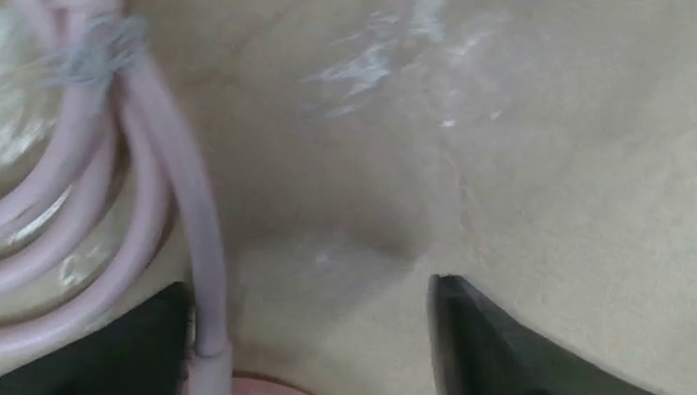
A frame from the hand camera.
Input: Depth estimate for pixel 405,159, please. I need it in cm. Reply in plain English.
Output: The estimated depth of pixel 405,159 from the camera is 14.9 centimeters.
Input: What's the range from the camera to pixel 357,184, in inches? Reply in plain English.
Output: Looking through the camera, pixel 357,184 is about 5.9 inches away.
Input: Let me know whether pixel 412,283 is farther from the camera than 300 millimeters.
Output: No
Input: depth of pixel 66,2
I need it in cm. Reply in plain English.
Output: The z-distance from the camera to pixel 66,2 is 10.3 centimeters.
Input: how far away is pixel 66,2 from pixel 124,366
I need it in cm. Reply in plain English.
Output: As the crow flies, pixel 124,366 to pixel 66,2 is 6.2 centimeters.
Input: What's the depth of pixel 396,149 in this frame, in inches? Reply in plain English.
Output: From where the picture was taken, pixel 396,149 is about 5.8 inches away.
